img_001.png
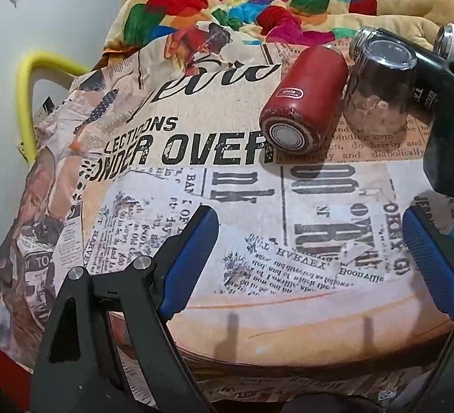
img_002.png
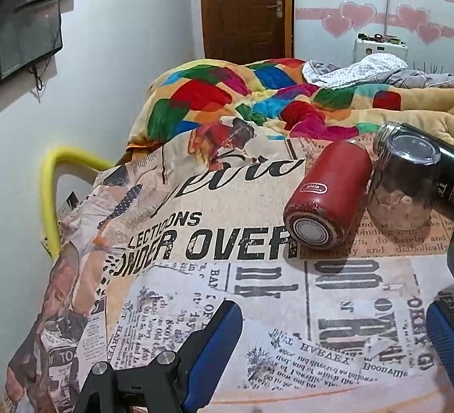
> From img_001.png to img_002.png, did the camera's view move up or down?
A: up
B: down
A
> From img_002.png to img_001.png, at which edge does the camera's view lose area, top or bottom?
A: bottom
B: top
B
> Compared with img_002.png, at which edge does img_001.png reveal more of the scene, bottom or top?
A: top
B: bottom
B
